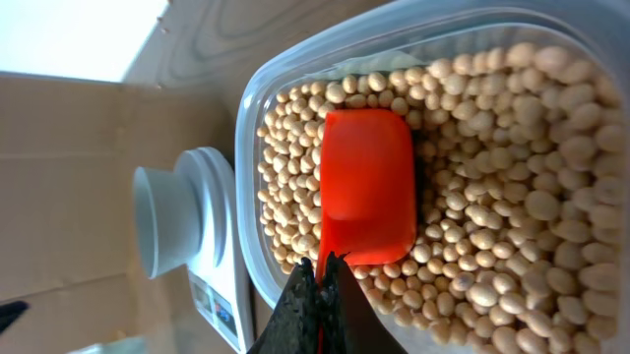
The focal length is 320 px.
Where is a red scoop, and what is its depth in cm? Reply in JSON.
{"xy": [368, 181], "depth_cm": 10.8}
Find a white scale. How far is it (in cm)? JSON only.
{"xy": [218, 270], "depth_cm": 34.2}
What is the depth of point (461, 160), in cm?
10.2
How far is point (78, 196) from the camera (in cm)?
93.1
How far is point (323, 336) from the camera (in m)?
0.062
